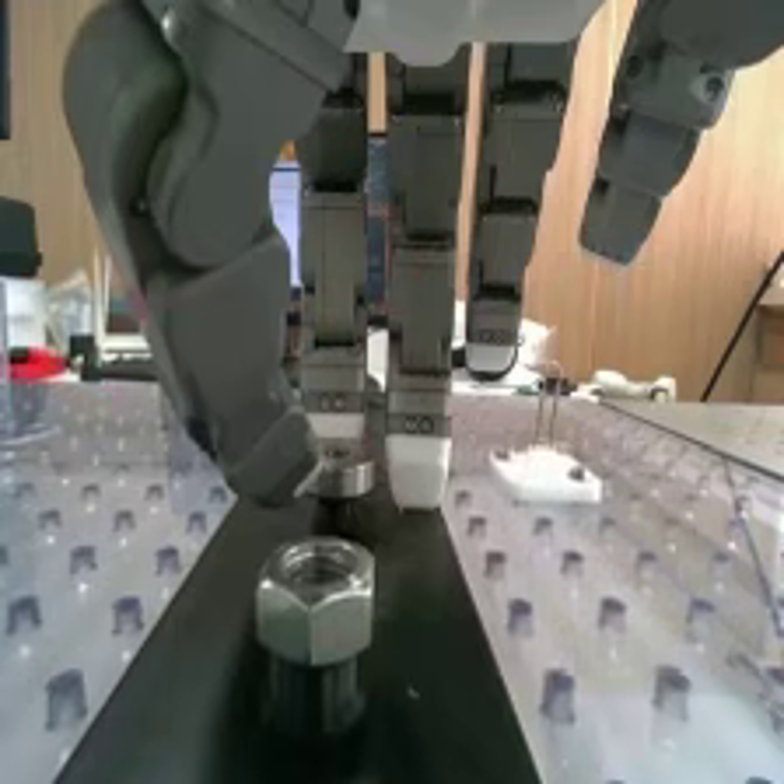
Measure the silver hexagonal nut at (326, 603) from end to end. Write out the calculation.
True span ~ 1.8 cm
Opposite edges: (257, 603), (372, 603)
Span in the image = 372 - 257 = 115 px
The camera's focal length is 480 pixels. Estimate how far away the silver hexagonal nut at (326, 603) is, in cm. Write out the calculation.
Depth = focal length * true span / span in the image = 480 * 1.8 / 115 = 7.5 cm
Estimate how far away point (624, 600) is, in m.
0.128
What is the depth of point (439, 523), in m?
0.146
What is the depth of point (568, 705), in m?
0.093
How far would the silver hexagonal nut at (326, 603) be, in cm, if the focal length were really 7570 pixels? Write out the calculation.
Depth = focal length * true span / span in the image = 7570 * 1.8 / 115 = 118.5 cm
